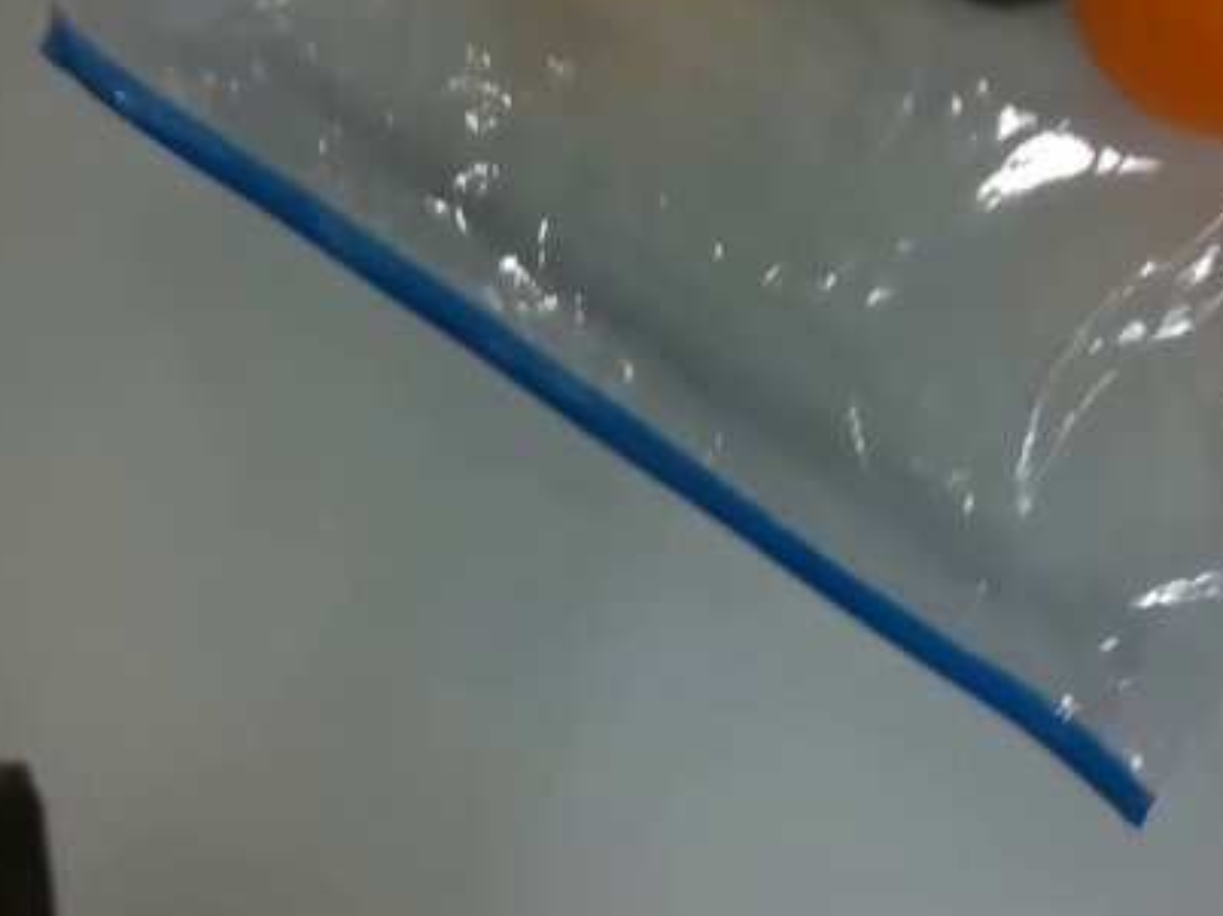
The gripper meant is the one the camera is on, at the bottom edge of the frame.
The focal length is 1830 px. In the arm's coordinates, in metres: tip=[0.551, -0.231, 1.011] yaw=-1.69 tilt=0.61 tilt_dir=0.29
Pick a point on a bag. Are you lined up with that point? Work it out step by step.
Bag: pixel (740, 260)
Spot straight below the gripper: (1074, 765)
Offset right in the image: about -0.070 m
Offset up in the image: about 0.111 m
Image right, in the arm's axes = (cos(yaw), sin(yaw)) = (cos(-1.69), sin(-1.69)) = (-0.119, -0.993)
Image up, in the arm's axes = (-sin(yaw), cos(yaw)) = (0.993, -0.119)
Move = offset right * image right + offset up * image up = -0.070 * (-0.119, -0.993) + 0.111 * (0.993, -0.119) = (0.119, 0.056) m
New position = tip + move = (0.551, -0.231) + (0.119, 0.056) = (0.670, -0.175) m
Length of the move = sqrt(0.119^2 + 0.056^2) = 0.132 m
Lined up (within 0.02 m)? 0.132 >= 0.02, so no
